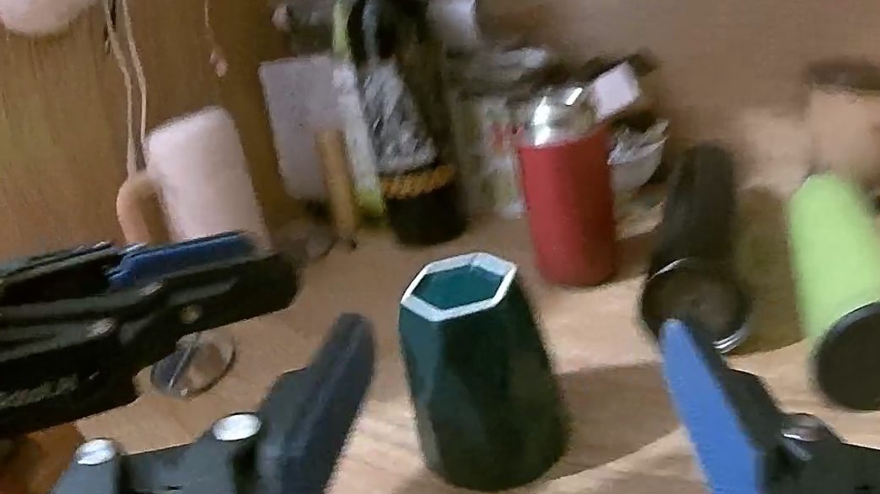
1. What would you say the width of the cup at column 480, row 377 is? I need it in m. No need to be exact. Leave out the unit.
0.06
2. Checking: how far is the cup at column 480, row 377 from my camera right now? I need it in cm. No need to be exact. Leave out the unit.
19
